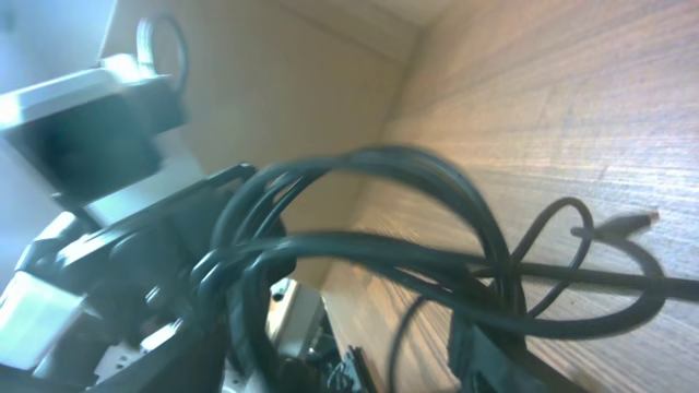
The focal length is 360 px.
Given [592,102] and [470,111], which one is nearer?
[592,102]

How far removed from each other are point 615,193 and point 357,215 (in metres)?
0.675

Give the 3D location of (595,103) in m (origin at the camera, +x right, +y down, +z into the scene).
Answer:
(0.228, -0.085, 0.320)

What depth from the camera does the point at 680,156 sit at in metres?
0.238

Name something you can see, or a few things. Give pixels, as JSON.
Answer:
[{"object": "cables", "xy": [437, 262]}]

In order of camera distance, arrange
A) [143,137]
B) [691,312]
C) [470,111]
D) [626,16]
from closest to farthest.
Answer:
[143,137], [691,312], [626,16], [470,111]

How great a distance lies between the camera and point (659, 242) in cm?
23.3

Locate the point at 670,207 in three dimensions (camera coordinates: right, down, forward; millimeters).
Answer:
(216, 8, 234)

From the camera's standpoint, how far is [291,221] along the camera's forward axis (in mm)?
972

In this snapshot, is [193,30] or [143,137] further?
[193,30]

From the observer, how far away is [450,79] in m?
0.655

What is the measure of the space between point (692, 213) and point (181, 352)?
0.294 metres

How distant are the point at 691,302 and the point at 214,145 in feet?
3.034

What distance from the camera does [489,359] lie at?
7.4cm

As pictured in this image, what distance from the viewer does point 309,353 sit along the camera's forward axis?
2430 millimetres

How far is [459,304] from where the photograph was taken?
0.080 meters

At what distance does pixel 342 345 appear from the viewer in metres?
0.714

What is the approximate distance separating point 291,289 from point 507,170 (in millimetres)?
1918
